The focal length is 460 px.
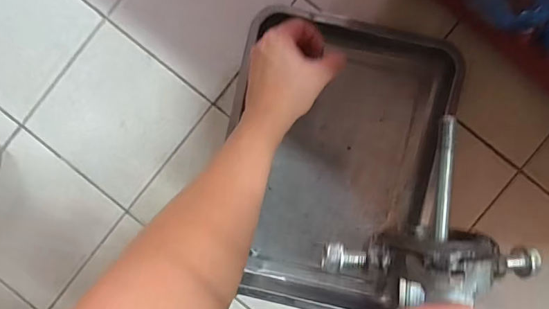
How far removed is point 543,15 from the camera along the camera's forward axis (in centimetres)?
49.4

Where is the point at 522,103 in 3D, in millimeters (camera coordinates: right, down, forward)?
(343, -70, 625)

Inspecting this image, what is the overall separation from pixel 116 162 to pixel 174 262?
17.27 inches

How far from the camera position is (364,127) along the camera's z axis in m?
0.644

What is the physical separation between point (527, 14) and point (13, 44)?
66.8cm

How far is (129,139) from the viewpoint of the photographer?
667mm

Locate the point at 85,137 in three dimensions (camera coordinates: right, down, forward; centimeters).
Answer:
(-27.2, -2.4, 67.0)

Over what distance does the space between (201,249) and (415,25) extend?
490 mm

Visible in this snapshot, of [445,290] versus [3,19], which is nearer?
[445,290]

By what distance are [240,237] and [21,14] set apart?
54.8 centimetres

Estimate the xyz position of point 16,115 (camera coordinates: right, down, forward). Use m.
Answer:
(-0.369, -0.056, 0.669)

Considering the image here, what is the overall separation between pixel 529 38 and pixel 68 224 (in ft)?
2.168

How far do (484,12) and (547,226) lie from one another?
337 millimetres

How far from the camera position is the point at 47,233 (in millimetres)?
692

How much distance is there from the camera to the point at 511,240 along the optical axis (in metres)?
0.651

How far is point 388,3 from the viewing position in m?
0.635

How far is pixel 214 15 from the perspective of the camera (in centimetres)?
66.4

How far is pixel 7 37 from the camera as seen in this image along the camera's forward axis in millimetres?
669

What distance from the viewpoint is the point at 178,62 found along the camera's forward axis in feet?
2.191

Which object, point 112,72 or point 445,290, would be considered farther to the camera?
point 112,72
